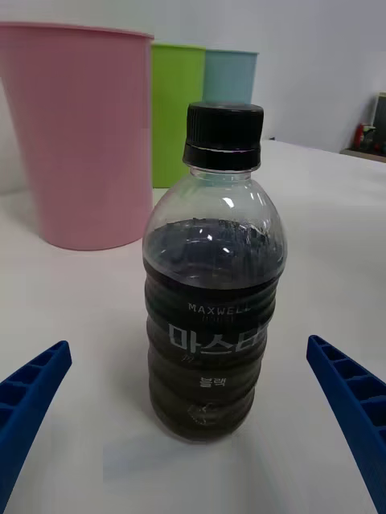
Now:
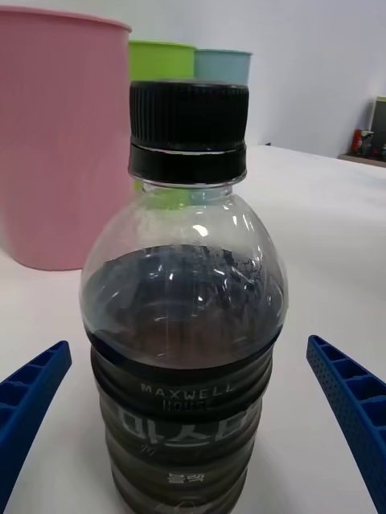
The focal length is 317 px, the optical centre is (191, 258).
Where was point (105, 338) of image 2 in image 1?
[165, 272]
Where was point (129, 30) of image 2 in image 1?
[152, 38]
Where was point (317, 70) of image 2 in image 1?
[320, 66]
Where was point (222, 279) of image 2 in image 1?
[244, 232]
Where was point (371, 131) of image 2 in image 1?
[373, 126]
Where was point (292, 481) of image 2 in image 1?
[289, 407]
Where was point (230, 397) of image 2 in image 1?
[247, 315]
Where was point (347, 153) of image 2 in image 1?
[350, 148]
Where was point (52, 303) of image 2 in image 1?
[84, 277]
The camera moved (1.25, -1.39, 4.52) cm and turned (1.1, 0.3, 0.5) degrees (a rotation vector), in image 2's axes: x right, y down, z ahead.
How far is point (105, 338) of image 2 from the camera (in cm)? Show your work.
Same point in image 1: (165, 272)
Lens distortion: small
Corrected for the turn = (165, 272) rotated by (-1.1, -0.3, -0.5) degrees = (163, 278)
Shift in y = 278 - 338 = -60 px
Pixels from centre = 278 - 258 = 20 px
Depth = (focal length · move down - pixels from centre · move ahead) / shift = (317 · (-1.39) - 20 · 4.52) / (-60) = (-440.63 - 90.4) / (-60) = -531.03 / (-60) = 8.9 cm
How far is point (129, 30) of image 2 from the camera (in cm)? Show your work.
Same point in image 1: (152, 38)
Lens distortion: small
Corrected for the turn = (152, 38) rotated by (-1.1, -0.3, -0.5) degrees = (149, 47)
Shift in x = 149 - 129 = 20 px
Pixels from centre = 149 - 191 = -42 px
Depth = (focal length · move right - pixels from centre · move ahead) / shift = (317 · 1.25 - (-42) · 4.52) / 20 = (396.25 - (-189.84)) / 20 = 586.09 / 20 = 29.3 cm
